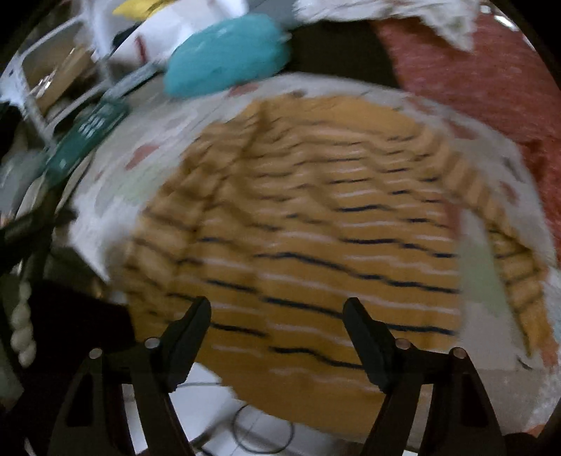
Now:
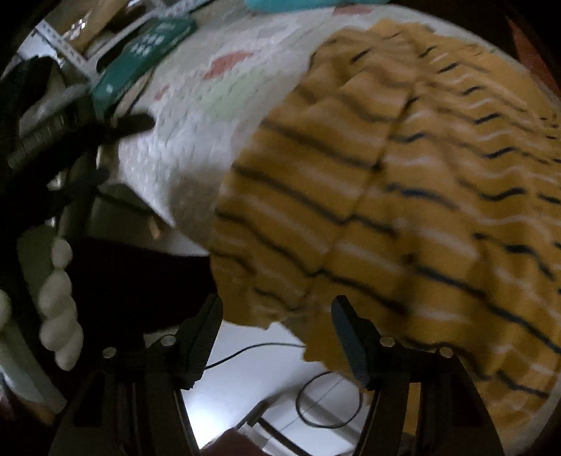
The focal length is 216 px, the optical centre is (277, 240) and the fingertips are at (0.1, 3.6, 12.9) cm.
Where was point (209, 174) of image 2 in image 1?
[124, 242]
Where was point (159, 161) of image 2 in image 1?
[96, 232]
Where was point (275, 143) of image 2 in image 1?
[153, 223]
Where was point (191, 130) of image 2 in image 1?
[114, 211]
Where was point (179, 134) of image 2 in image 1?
[107, 213]
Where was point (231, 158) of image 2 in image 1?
[133, 232]
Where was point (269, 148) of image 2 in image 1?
[150, 226]
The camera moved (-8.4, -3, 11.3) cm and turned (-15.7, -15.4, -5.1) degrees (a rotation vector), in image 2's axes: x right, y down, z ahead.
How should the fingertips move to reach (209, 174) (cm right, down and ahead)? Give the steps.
Same point in image 1: (124, 242)
Lens distortion: too large to triangulate
Depth ≈ 18.8 cm
Right of the camera ≈ -6.3 cm
Down from the camera ≈ -6.2 cm
From the fingertips = (right, down, depth) - fingertips = (-6.3, -6.2, 18.8) - (0.1, 3.6, 12.9) = (-6.4, -9.8, 5.9) cm
Between the fingers? no
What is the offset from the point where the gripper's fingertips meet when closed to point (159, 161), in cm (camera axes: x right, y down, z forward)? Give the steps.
Same point in image 1: (96, 232)
Lens distortion: too large to triangulate
Depth ≈ 22.4 cm
Right of the camera ≈ -14.4 cm
Down from the camera ≈ -9.7 cm
From the fingertips = (right, down, depth) - fingertips = (-14.4, -9.7, 22.4) - (0.1, 3.6, 12.9) = (-14.5, -13.3, 9.5) cm
Between the fingers? no
